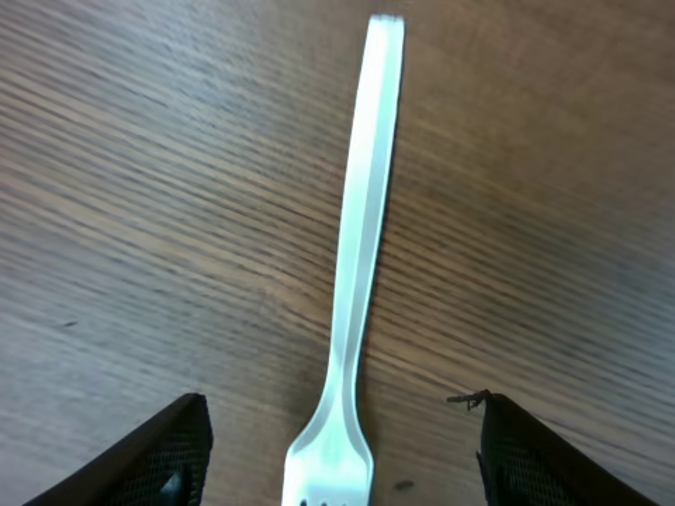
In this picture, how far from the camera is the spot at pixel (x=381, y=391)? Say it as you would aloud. Thirteen centimetres.
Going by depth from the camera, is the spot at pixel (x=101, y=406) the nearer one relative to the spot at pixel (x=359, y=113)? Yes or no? No.
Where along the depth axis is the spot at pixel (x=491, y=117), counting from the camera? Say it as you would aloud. Twelve centimetres.
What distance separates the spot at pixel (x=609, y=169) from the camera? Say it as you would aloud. Twelve centimetres.
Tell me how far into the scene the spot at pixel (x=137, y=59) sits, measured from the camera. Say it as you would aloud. Twelve centimetres.
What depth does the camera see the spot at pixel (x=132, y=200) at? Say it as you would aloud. Thirteen centimetres.
